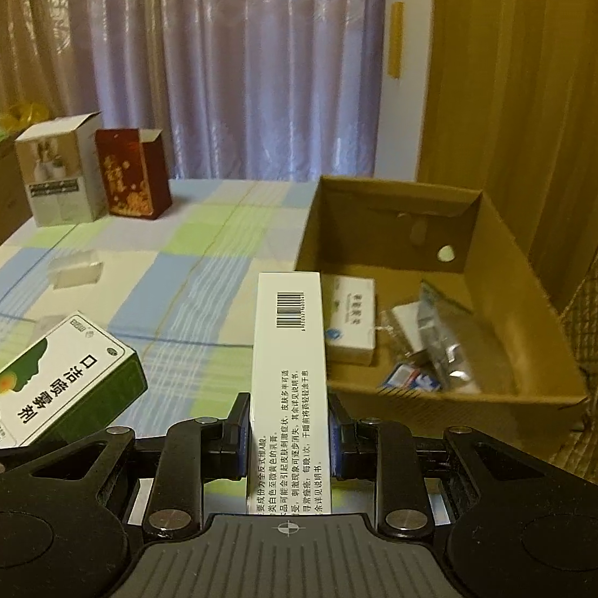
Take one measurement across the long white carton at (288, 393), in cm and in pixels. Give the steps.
True size ~ 2.3 cm
Edges: (251, 393), (326, 393)
Size in pixels = 326 - 251 = 75 px
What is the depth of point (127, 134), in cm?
56.7
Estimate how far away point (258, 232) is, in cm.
62.5
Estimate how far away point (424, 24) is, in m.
0.60
